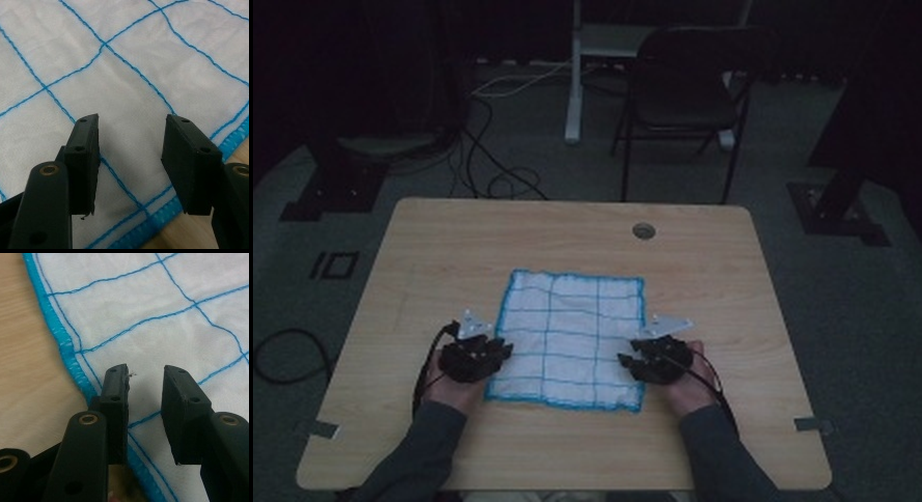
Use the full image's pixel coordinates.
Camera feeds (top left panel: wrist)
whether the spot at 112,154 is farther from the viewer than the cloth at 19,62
No
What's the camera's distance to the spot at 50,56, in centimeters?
From the lens, the spot at 50,56 is about 15.4 centimeters away.
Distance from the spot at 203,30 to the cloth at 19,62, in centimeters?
The distance of the cloth at 19,62 from the spot at 203,30 is about 13.0 centimeters.
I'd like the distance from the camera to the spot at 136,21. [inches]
The spot at 136,21 lies at roughly 6.4 inches from the camera.
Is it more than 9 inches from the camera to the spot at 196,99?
No
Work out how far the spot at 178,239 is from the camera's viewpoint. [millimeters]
Along the camera's viewing axis, the spot at 178,239 is 109 millimeters out.
